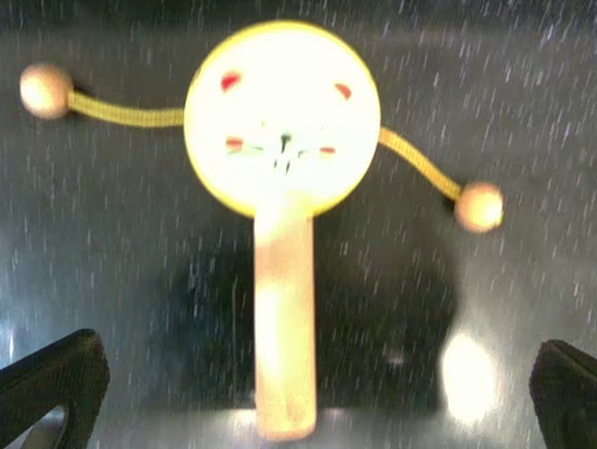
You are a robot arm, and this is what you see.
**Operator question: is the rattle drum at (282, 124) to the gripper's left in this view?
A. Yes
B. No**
A

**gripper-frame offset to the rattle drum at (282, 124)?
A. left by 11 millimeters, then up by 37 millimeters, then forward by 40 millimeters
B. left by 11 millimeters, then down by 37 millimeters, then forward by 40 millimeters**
A

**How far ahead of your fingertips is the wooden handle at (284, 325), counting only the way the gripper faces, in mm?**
10 millimeters

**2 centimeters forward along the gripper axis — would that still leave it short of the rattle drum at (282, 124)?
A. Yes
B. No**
A

